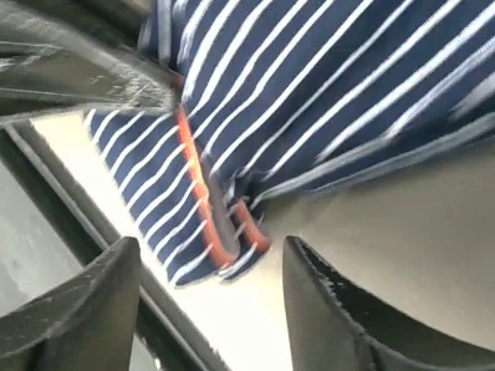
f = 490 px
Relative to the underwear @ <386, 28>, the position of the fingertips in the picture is lower.
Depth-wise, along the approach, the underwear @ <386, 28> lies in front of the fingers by 0.021 m.
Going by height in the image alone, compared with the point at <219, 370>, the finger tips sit higher.
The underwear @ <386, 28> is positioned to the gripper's right.
